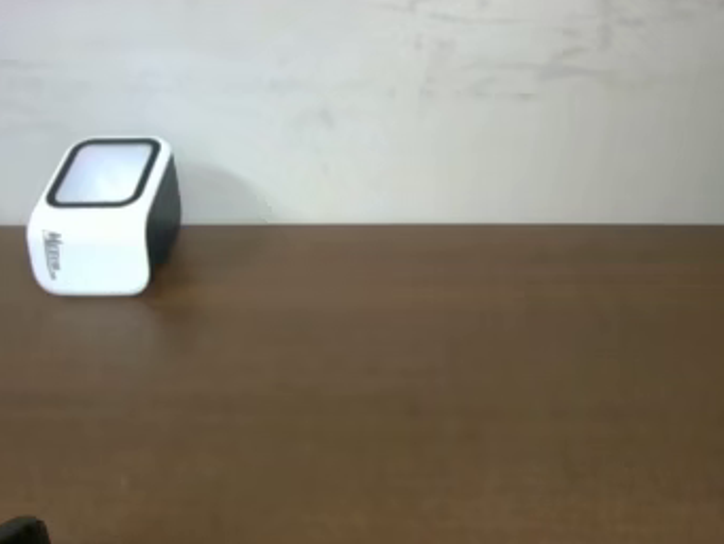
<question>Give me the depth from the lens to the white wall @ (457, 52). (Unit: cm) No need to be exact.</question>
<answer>57</answer>
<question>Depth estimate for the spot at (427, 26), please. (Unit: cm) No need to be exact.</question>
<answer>57</answer>
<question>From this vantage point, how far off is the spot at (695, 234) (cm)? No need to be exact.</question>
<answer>60</answer>
